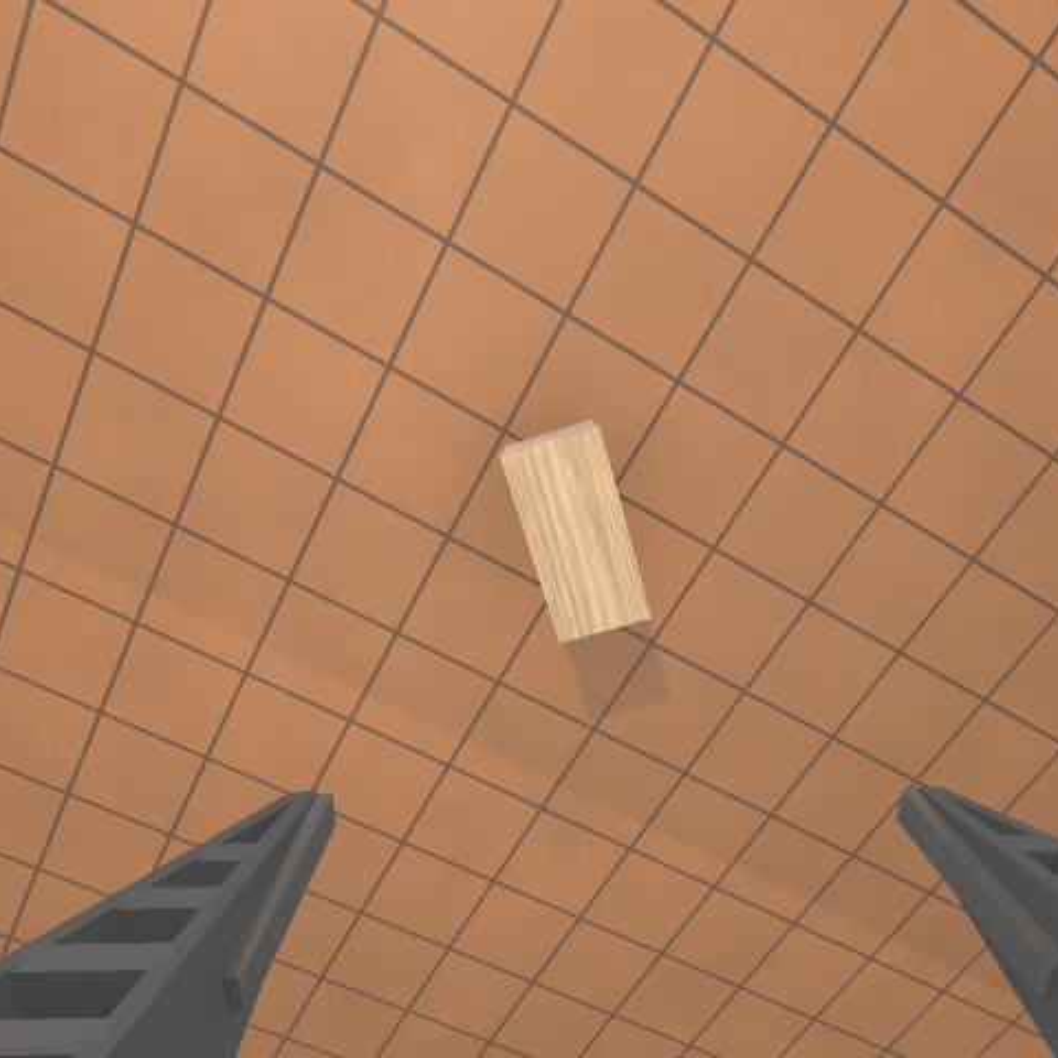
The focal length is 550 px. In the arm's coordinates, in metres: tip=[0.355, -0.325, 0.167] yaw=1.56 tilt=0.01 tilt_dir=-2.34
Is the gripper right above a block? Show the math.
Block: pixel (576, 530)
Going straight down, the gripper lands at: (577, 544)
Gap right in the picture ~ 0.000 m
Gap up in the picture ~ 0.005 m
Picture right, in the arm's axes = (cos(yaw), sin(yaw)) = (cos(1.56), sin(1.56)) = (0.011, 1.000)
Picture up, in the arm's axes = (-sin(yaw), cos(yaw)) = (-1.000, 0.011)
Move = gap right * picture right + gap up * picture up = 0.000 * (0.011, 1.000) + 0.005 * (-1.000, 0.011) = (-0.005, 0.000) m
New position = tip + move = (0.355, -0.325) + (-0.005, 0.000) = (0.350, -0.325) m
Distance to move = sqrt((-0.005)**2 + 0.000**2) = 0.005 m
Lined up (within 0.02 m)? 0.005 < 0.02, so yes
